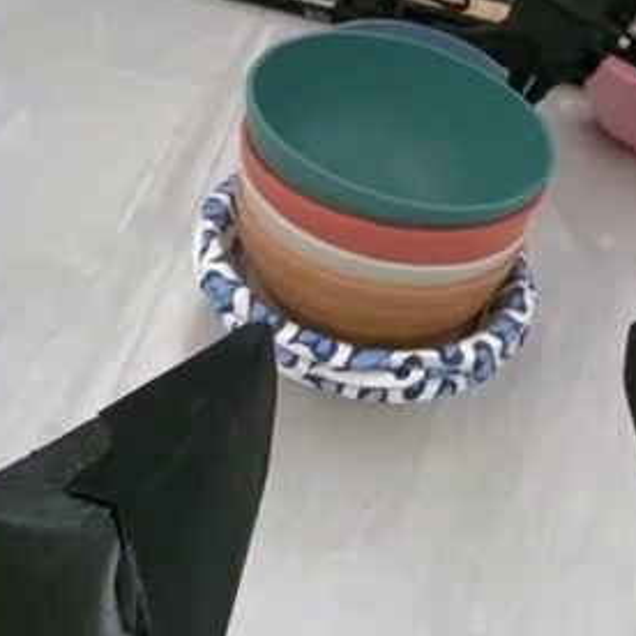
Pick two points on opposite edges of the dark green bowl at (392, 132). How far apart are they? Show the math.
Real span ~ 14.4 cm
Edges: (247, 90), (546, 175)
Span in pixels = sqrt((546 - 247)**2 + (175 - 90)**2) = 311 px
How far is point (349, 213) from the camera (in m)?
0.311
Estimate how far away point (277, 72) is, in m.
0.356
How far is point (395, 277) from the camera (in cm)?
32.6
